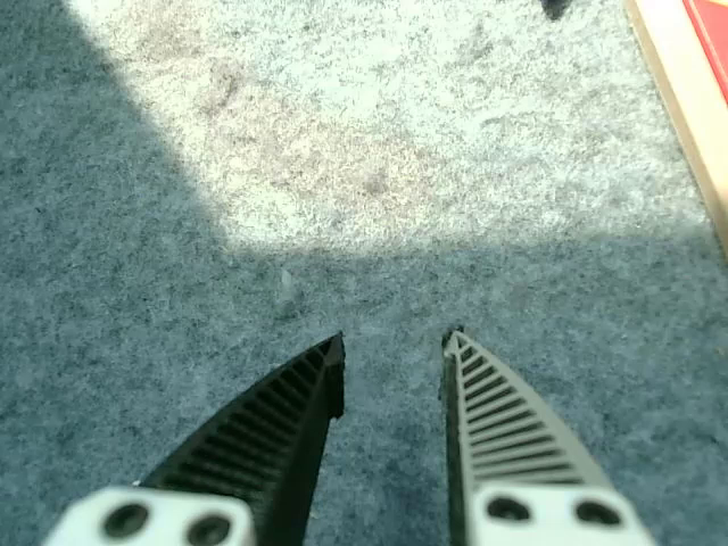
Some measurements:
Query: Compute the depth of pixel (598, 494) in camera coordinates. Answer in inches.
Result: 2.8 inches.
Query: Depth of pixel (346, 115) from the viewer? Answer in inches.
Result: 6.6 inches.
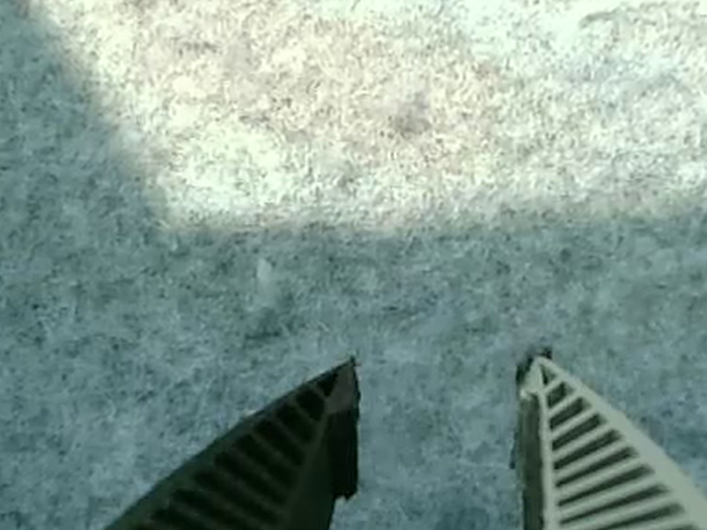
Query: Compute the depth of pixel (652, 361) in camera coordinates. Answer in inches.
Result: 5.5 inches.
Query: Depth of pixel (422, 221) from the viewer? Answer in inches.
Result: 6.1 inches.
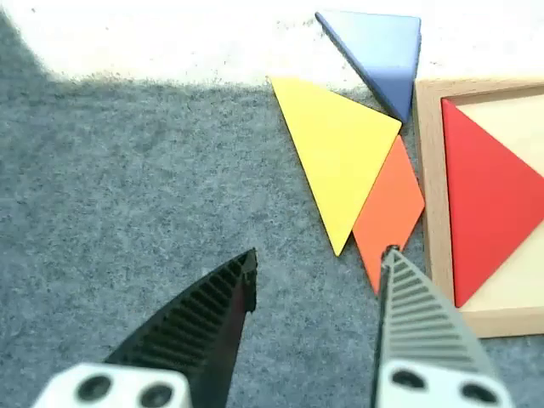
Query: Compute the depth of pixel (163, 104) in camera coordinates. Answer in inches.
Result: 7.6 inches.
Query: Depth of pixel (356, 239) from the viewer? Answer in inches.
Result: 7.3 inches.
